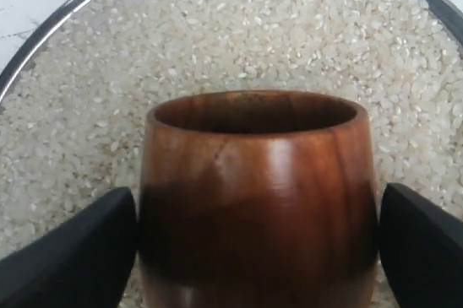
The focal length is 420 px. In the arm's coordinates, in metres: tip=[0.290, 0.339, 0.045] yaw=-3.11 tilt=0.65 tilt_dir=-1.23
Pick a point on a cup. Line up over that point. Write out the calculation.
Cup: pixel (257, 193)
Spot straight below the gripper: (257, 241)
Error right in the picture ≈ 0.006 m
Error up in the picture ≈ 0.011 m
Picture right, in the arm's axes = (cos(yaw), sin(yaw)) = (cos(-3.11), sin(-3.11)) = (-1.000, -0.032)
Picture up, in the arm's axes = (-sin(yaw), cos(yaw)) = (0.032, -1.000)
Move = error right · picture right + error up · picture up = 0.006 · (-1.000, -0.032) + 0.011 · (0.032, -1.000) = (-0.006, -0.011) m
Target = tip + move = (0.290, 0.339) + (-0.006, -0.011) = (0.284, 0.328) m
Distance to move = √((-0.006)² + (-0.011)²) = 0.013 m
Lined up before moving (within 0.02 m)? 0.013 < 0.02, so yes
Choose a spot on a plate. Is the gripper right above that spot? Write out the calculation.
Plate: pixel (33, 40)
Spot straight below the gripper: (257, 241)
Error right in the picture ≈ -0.118 m
Error up in the picture ≈ 0.091 m
Picture right, in the arm's axes = (cos(yaw), sin(yaw)) = (cos(-3.11), sin(-3.11)) = (-1.000, -0.032)
Picture up, in the arm's axes = (-sin(yaw), cos(yaw)) = (0.032, -1.000)
Move = error right · picture right + error up · picture up = -0.118 · (-1.000, -0.032) + 0.091 · (0.032, -1.000) = (0.121, -0.087) m
Target = tip + move = (0.290, 0.339) + (0.121, -0.087) = (0.411, 0.252) m
Distance to move = √(0.121² + (-0.087)²) = 0.149 m
Lined up (within 0.02 m)? 0.149 ≥ 0.02, so no
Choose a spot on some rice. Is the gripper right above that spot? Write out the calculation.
Rice: pixel (261, 24)
Spot straight below the gripper: (257, 241)
Error right in the picture ≈ -0.005 m
Error up in the picture ≈ 0.086 m
Picture right, in the arm's axes = (cos(yaw), sin(yaw)) = (cos(-3.11), sin(-3.11)) = (-1.000, -0.032)
Picture up, in the arm's axes = (-sin(yaw), cos(yaw)) = (0.032, -1.000)
Move = error right · picture right + error up · picture up = -0.005 · (-1.000, -0.032) + 0.086 · (0.032, -1.000) = (0.008, -0.086) m
Target = tip + move = (0.290, 0.339) + (0.008, -0.086) = (0.298, 0.253) m
Distance to move = √(0.008² + (-0.086)²) = 0.086 m
Lined up (within 0.02 m)? 0.086 ≥ 0.02, so no
